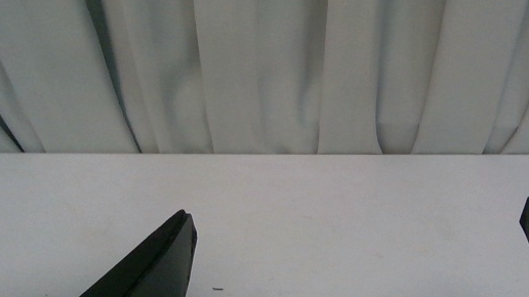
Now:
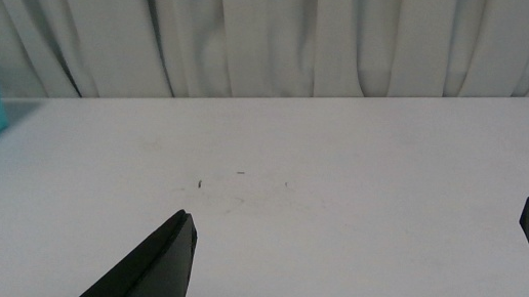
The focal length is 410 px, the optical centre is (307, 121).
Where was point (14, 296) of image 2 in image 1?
[15, 296]
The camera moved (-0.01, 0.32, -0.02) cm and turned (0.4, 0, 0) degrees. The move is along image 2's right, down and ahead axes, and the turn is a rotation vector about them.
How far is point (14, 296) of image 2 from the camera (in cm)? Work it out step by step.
Same point in image 1: (15, 296)
Lens distortion: small
Corrected for the turn = (15, 296) rotated by (-0.4, 0, 0) degrees = (14, 299)
Parallax in y = 299 - 296 = 3 px, too small to triangulate
Estimated depth ~ 38.3 cm
